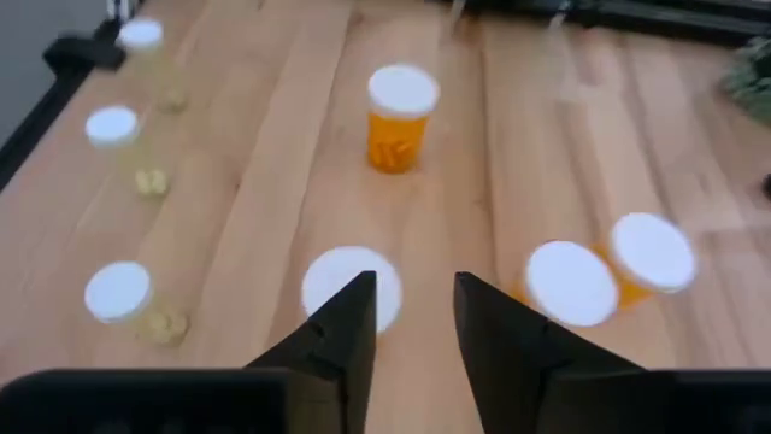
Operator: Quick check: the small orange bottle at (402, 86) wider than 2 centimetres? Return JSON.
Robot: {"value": true}
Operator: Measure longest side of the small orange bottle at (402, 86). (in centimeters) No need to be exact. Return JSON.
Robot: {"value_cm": 8}
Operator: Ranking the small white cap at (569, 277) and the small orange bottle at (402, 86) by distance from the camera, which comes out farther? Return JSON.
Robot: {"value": "small orange bottle"}
